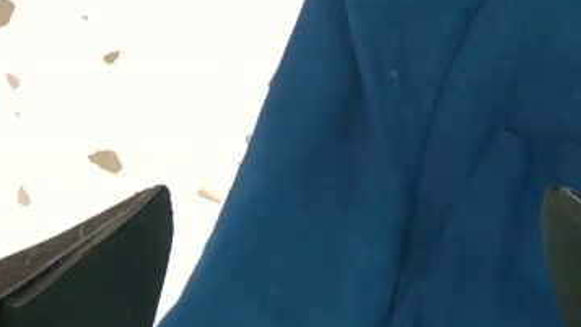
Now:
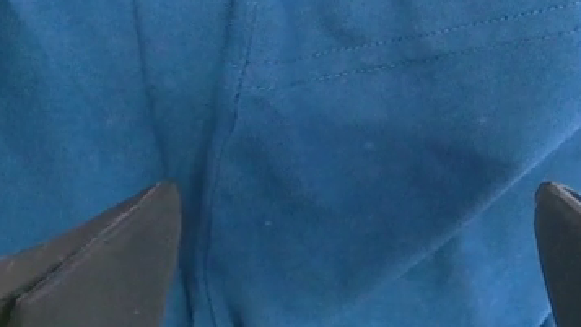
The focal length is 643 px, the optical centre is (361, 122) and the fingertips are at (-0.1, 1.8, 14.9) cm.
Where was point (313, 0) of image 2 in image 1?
[544, 153]
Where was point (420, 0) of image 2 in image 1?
out of view
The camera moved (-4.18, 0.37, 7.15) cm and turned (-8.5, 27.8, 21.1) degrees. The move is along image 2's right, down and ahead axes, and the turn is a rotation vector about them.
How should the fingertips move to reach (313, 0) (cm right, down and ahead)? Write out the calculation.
Match in image 1: (544, 153)
Lens distortion: small
With the camera's turn undone = (544, 153) rotated by (8.5, -27.8, -21.1) degrees = (213, 48)
Disparity in x = 213 - 313 = -100 px
Pixels from centre = 213 - 361 = -148 px
Depth = (focal length * move right - pixels from centre * move ahead) / disparity = (643 * (-4.18) - (-148) * 7.15) / (-100) = (-2687.74 - (-1058.2)) / (-100) = -1629.54 / (-100) = 16.3 cm
Right of the camera = (x - centre x) * depth / focal length = (313 - 361) * 16.3 / 643 = -1.2 cm
Down from the camera = (y - centre y) * depth / focal length = (0 - 122) * 16.3 / 643 = -3.1 cm
From the fingertips = (right, down, depth) - fingertips = (-1.2, -3.1, 16.3) - (-0.1, 1.8, 14.9) = (-1.1, -4.9, 1.4) cm
Is that point where the fingertips would close? no
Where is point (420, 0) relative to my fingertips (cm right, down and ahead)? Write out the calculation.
Match in image 1: out of view, so can't triangulate
Estimated depth: about 16.3 cm
Right of the camera = (x - centre x) * depth / focal length = (420 - 361) * 16.3 / 643 = 1.5 cm
Down from the camera = (y - centre y) * depth / focal length = (0 - 122) * 16.3 / 643 = -3.1 cm
From the fingertips = (right, down, depth) - fingertips = (1.5, -3.1, 16.3) - (-0.1, 1.8, 14.9) = (1.6, -4.9, 1.4) cm
Is that point where the fingertips would close? no
